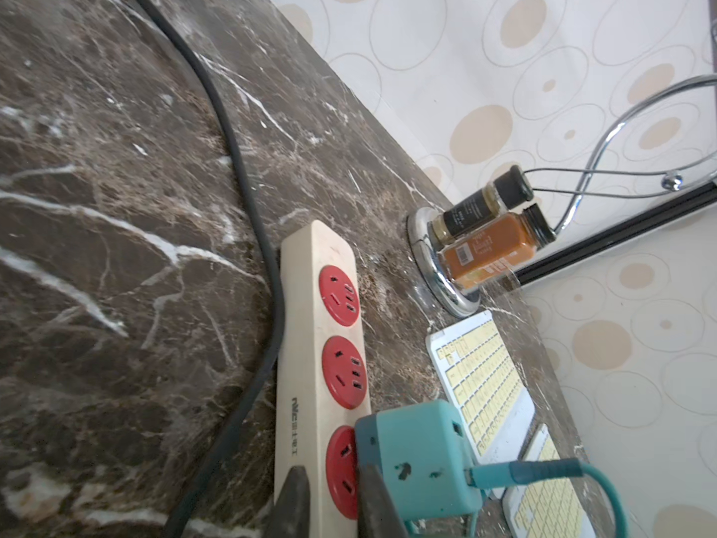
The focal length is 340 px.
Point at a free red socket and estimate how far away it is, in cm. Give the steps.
Position in the image: (340, 295)
Endpoints: (324, 266), (353, 323)
Span in pixels = √((353 - 324)² + (323 - 266)²) = 64 px
Actual span ≈ 3.7 cm
Depth = focal length × actual span / span in pixels = 340 × 3.7 / 64 = 19.7 cm
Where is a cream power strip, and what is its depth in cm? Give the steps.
Position in the image: (323, 376)
Endpoints: (276, 406), (369, 408)
Span in pixels = √((369 - 276)² + (408 - 406)²) = 93 px
Actual span ≈ 4.9 cm
Depth = focal length × actual span / span in pixels = 340 × 4.9 / 93 = 17.9 cm
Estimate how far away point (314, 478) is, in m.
0.139
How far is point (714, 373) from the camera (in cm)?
60.1
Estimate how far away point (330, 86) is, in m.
0.421
